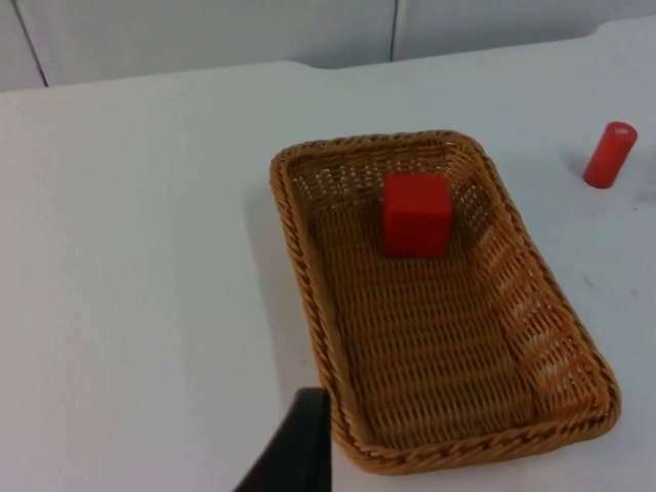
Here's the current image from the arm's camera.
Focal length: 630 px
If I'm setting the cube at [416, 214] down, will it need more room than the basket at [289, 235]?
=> No.
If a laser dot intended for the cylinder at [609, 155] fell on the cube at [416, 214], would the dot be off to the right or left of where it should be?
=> Left.
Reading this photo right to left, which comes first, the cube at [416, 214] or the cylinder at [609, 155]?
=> The cylinder.
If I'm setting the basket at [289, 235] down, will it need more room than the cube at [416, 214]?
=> Yes.
